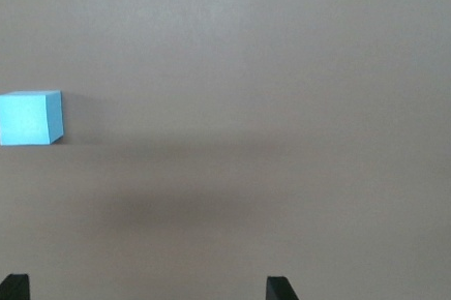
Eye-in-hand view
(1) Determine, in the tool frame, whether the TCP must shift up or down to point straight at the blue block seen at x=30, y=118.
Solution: Move up.
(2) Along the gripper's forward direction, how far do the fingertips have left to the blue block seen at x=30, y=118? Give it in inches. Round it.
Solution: Close to 13 in.
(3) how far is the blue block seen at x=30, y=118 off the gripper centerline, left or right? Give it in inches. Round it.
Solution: Just about 6 in to the left.
